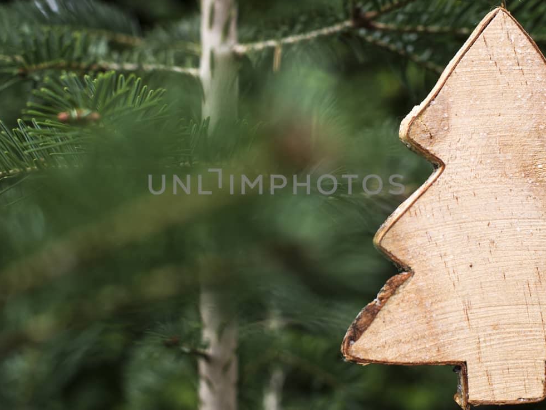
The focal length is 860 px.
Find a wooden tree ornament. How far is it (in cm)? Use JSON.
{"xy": [499, 232], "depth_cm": 28.5}
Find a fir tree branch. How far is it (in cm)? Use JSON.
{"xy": [57, 64], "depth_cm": 32.2}
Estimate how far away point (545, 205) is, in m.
0.288
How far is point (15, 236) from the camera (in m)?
0.182
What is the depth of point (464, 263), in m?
0.284
